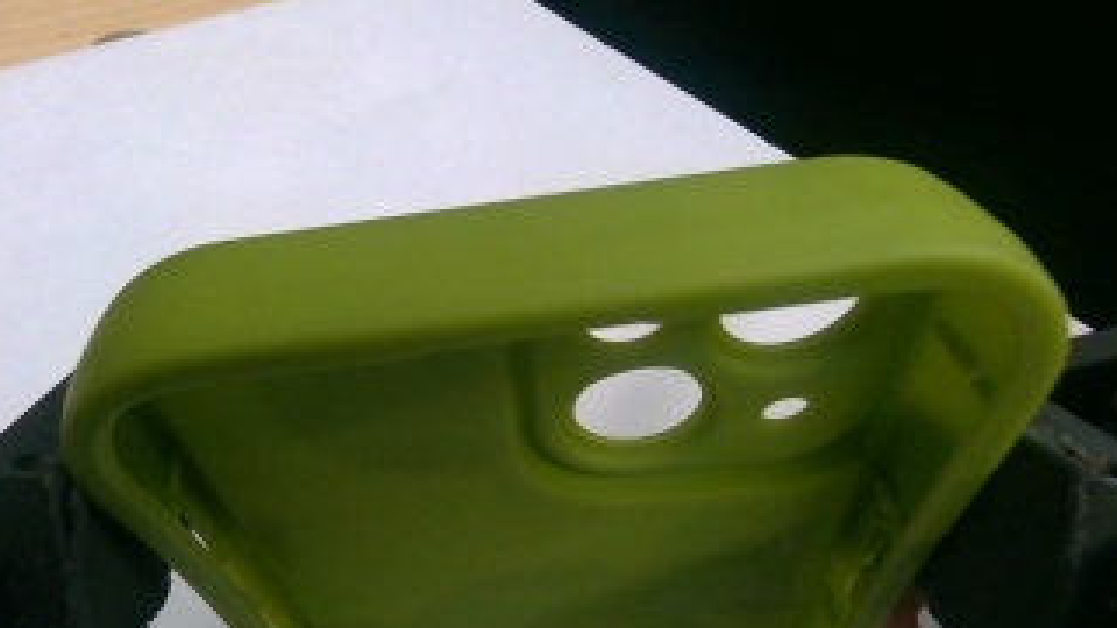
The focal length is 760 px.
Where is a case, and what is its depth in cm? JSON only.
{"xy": [588, 465], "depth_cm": 8.0}
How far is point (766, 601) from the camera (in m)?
0.096
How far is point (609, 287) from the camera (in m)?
0.055
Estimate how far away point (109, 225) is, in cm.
27.8
